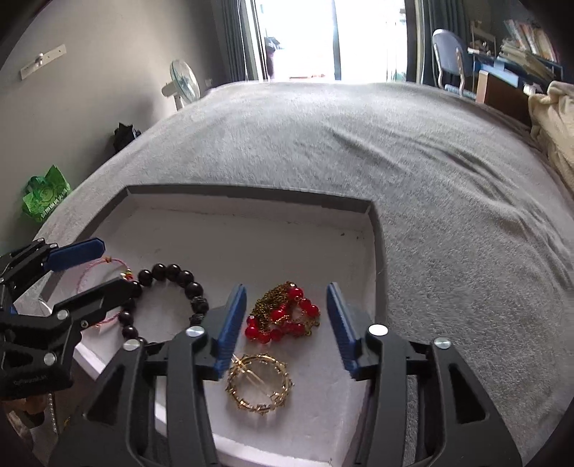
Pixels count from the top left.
Between the surface at (304, 49) and the surface at (114, 173), the nearer to the camera turns out to be the surface at (114, 173).
The surface at (380, 400) sits 1.8 inches from the camera.
Of the surface at (333, 180) and the surface at (151, 239), the one in front from the camera's view is the surface at (151, 239).
The camera's distance to the surface at (450, 209) comes out to 7.6 inches.
From the viewpoint of this photo, the surface at (312, 186) is 9.6 inches away.
The Euclidean distance from the surface at (380, 400) to the surface at (333, 180) measures 9.2 inches.
